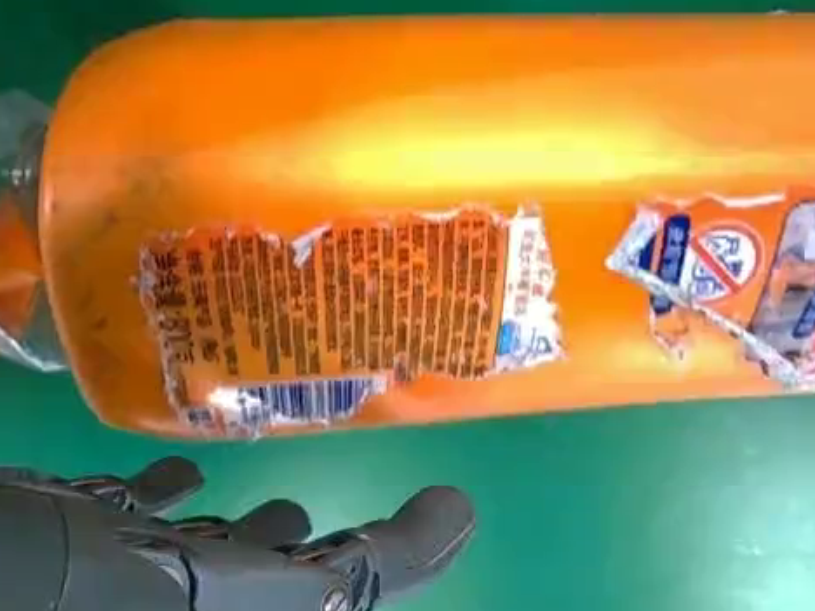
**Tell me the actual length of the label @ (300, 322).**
7.1cm

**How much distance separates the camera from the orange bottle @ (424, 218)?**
12.7cm

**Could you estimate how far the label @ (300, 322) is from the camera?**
13.6cm

